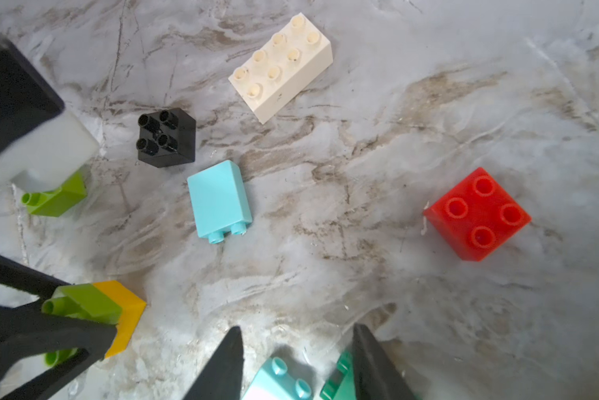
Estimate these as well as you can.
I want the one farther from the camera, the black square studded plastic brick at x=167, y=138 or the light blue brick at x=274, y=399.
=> The black square studded plastic brick.
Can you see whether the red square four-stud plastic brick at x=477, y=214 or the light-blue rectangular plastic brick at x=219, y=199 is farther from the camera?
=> The light-blue rectangular plastic brick.
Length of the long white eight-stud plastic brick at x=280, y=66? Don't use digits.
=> Six centimetres.
